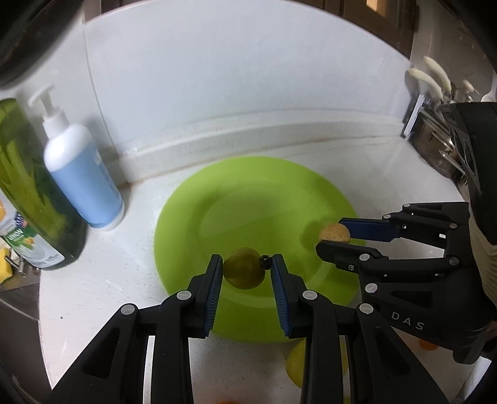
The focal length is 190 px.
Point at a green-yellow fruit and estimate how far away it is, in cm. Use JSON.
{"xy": [244, 272], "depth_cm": 10.5}
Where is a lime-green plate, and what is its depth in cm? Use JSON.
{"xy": [248, 202], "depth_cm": 22.4}
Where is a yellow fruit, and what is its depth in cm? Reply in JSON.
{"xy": [295, 367], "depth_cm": 9.4}
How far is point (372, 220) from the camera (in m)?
0.132
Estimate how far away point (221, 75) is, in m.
0.199
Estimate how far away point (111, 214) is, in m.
0.186
